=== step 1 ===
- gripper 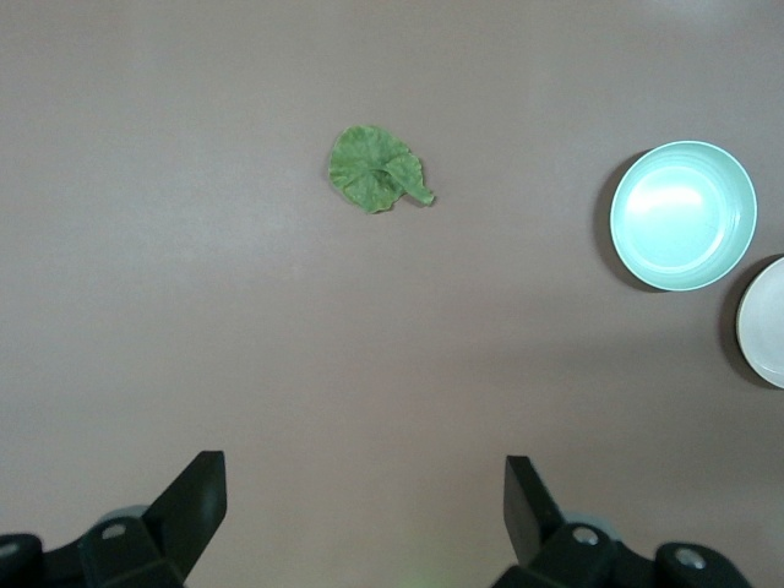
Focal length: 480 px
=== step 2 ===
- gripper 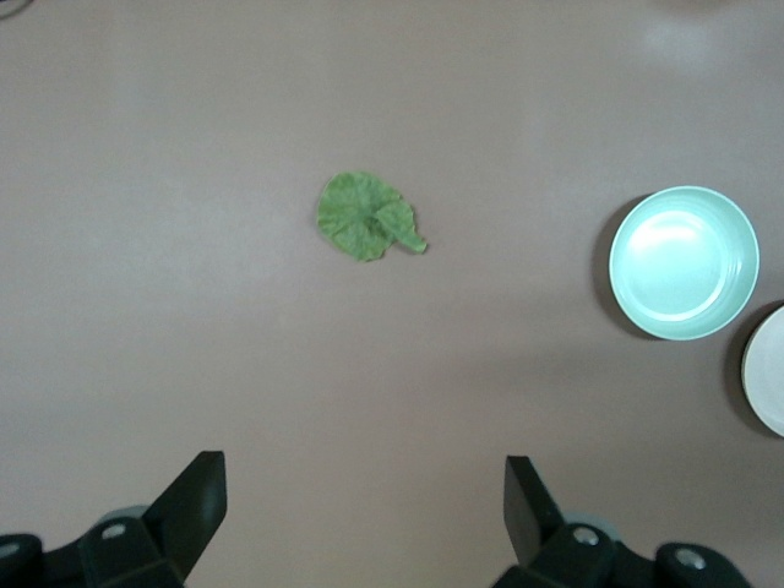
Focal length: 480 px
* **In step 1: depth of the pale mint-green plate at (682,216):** 25.5 inches
